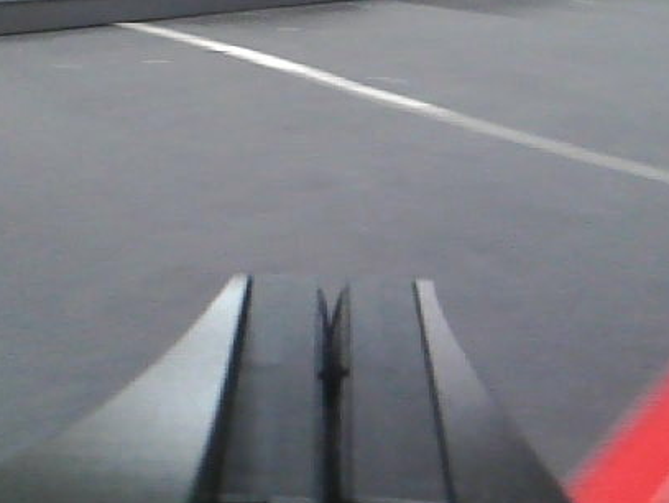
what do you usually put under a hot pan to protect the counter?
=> a trivet
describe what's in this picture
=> A gripper points out over a plain grey surface with a pale line running across it, and part of something bright red shows in the bottom right corner.
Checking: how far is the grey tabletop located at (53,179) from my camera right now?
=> Roughly 22.4 in from the viewpoint.
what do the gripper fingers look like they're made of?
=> smooth plastic or metal
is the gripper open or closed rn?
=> It looks closed, or very nearly so.
